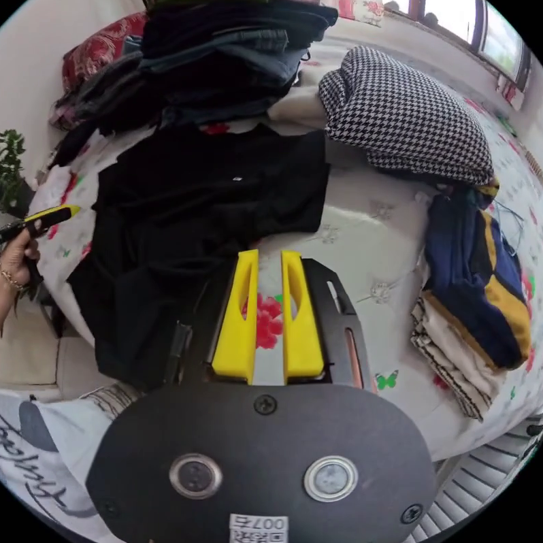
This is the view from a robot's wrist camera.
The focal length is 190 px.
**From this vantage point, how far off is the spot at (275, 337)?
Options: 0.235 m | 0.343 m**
0.235 m

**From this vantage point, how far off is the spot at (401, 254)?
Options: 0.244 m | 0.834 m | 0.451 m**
0.244 m

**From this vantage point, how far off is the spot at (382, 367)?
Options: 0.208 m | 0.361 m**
0.208 m

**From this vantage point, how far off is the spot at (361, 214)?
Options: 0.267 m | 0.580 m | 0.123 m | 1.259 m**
0.267 m

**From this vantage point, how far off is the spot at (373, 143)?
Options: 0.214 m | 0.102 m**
0.214 m

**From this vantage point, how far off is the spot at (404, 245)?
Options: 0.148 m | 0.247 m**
0.247 m

